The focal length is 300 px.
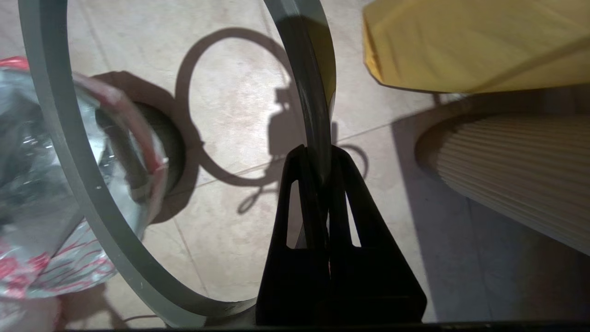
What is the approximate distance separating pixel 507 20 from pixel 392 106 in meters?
0.313

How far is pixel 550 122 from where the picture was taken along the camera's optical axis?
367 millimetres

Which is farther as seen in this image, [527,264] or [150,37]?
[527,264]

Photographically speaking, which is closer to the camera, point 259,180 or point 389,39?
point 389,39

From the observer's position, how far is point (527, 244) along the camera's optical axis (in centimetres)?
67.3

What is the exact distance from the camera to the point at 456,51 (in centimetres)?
35.2

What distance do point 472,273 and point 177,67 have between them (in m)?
0.778

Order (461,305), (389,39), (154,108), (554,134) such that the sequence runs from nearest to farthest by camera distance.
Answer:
(554,134)
(389,39)
(154,108)
(461,305)

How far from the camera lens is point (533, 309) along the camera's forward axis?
2.328ft

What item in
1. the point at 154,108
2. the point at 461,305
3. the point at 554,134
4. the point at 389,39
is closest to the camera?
the point at 554,134

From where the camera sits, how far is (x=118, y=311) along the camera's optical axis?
64.8 cm

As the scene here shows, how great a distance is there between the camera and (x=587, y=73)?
0.291m

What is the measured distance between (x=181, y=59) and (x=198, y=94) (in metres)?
0.069

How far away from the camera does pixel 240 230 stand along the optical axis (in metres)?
0.631

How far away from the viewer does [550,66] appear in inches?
11.86

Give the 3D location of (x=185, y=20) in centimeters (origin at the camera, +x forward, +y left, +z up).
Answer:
(53.5, 19.7, 26.7)

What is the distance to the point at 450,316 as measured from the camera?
70.0cm

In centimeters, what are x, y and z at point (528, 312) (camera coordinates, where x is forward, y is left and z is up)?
(70.8, -56.7, -35.2)

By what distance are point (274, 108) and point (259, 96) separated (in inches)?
1.43

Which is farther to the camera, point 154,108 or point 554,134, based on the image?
point 154,108

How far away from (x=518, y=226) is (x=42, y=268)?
0.870 meters

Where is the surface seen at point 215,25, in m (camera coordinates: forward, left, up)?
(0.539, 0.144, 0.259)

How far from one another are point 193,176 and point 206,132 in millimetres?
95
